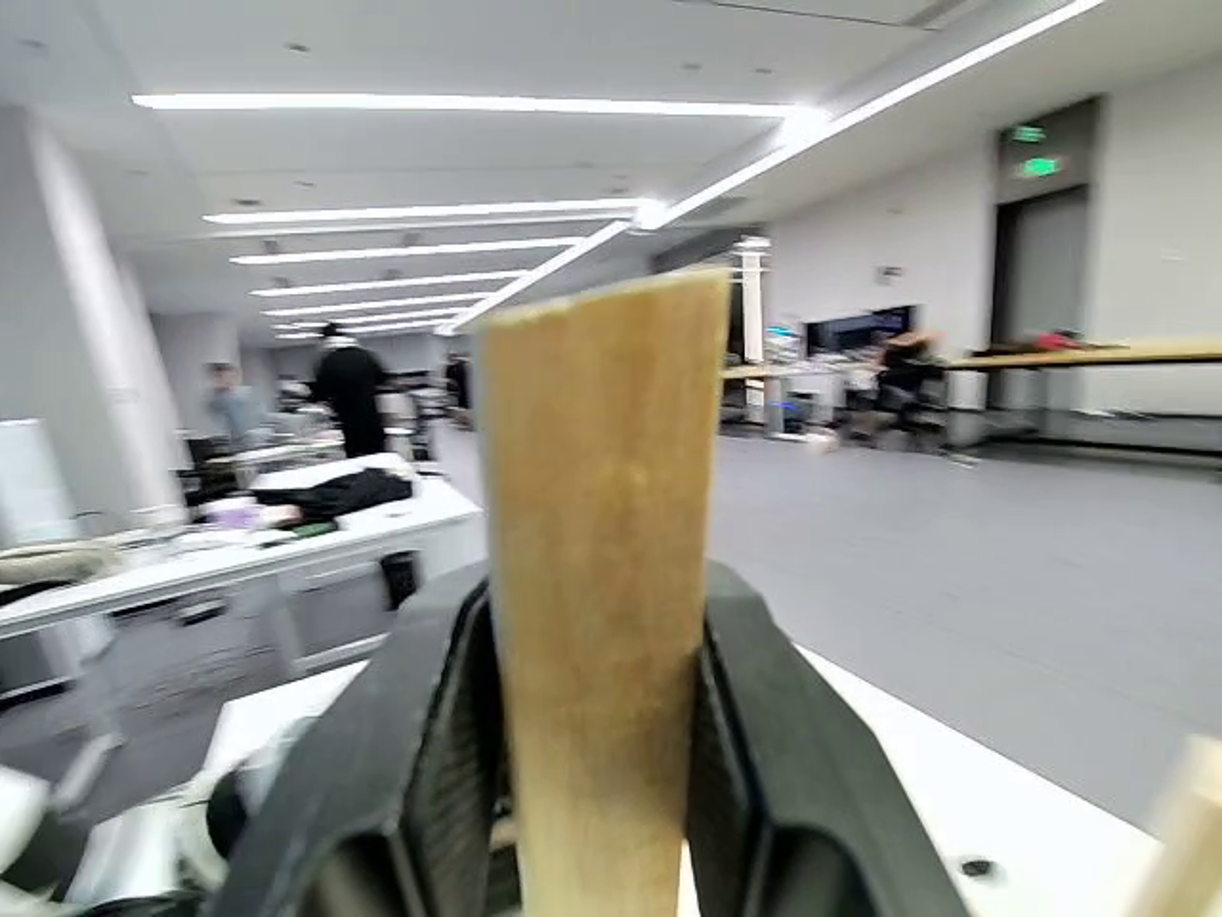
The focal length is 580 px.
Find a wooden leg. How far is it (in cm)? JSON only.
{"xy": [600, 386], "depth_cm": 5.7}
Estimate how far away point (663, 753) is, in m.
0.073
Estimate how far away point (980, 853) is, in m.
0.421
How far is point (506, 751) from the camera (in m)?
0.079
